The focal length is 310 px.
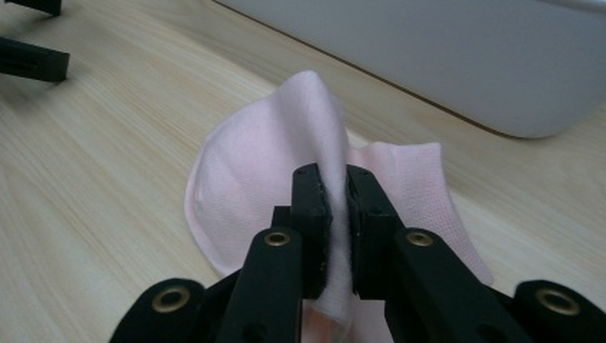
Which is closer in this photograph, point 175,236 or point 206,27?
point 175,236

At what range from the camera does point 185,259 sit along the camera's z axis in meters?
0.154

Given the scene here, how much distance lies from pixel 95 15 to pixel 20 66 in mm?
93

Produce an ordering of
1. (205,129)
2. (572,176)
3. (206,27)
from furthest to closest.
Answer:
(206,27) > (205,129) > (572,176)

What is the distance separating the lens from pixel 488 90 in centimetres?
14.9

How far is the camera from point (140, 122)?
0.203 m

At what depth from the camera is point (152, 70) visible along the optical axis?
227 mm

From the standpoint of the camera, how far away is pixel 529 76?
13.1 cm

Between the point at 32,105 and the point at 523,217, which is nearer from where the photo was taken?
the point at 523,217

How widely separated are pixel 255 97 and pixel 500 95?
13.7 centimetres

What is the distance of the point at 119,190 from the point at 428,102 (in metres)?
0.188

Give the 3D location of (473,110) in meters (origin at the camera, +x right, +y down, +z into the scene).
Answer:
(0.091, -0.032, 0.164)

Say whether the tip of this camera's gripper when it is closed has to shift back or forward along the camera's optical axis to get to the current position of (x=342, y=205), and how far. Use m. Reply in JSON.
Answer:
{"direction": "back", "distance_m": 0.025}

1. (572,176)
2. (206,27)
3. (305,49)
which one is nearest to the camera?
(572,176)

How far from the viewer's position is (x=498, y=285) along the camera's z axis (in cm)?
12.9

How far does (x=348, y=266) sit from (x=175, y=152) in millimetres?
143

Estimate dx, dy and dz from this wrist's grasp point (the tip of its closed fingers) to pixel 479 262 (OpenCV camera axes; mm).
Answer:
(59, 28, 6)

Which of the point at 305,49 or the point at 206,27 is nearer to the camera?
the point at 305,49

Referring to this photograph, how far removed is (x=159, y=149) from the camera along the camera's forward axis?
190mm

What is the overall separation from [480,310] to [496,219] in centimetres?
11.6

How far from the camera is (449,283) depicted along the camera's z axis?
0.181 ft

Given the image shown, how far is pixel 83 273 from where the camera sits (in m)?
0.156

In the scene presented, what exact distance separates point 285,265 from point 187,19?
0.255 m

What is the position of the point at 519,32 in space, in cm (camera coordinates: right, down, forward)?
(8.3, -5.3, 11.8)

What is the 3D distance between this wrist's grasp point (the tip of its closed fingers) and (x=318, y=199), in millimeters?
33

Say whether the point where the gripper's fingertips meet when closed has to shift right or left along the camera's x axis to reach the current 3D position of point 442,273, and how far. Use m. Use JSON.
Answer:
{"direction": "right", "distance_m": 0.017}

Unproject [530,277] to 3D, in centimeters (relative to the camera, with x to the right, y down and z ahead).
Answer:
(9.8, 4.6, 13.3)
